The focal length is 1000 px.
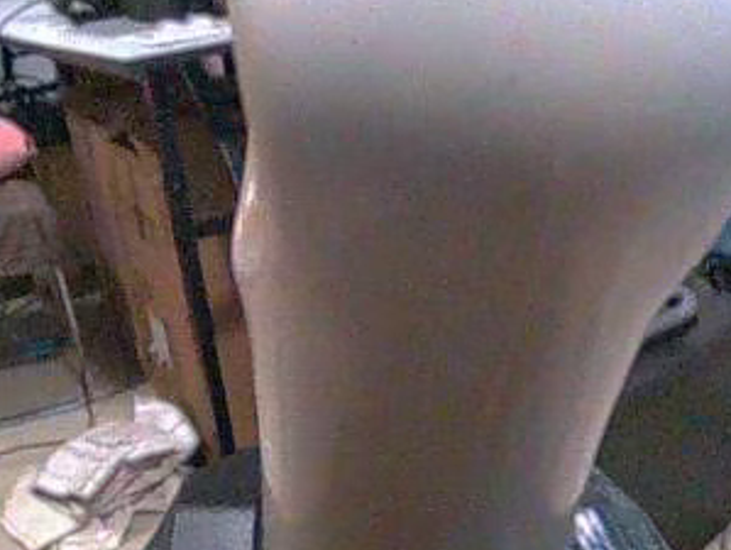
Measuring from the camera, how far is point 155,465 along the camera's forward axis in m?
1.311

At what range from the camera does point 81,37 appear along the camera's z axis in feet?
4.153

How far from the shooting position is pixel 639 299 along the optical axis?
0.062 m

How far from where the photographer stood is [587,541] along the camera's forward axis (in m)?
0.072

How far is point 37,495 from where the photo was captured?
134.9 cm

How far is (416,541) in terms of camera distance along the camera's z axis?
0.057 m

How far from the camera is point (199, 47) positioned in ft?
3.401

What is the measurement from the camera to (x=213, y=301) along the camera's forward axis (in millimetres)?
1297

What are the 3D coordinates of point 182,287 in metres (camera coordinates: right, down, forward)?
(-0.235, 0.018, 1.268)

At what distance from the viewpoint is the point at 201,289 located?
3.775 feet
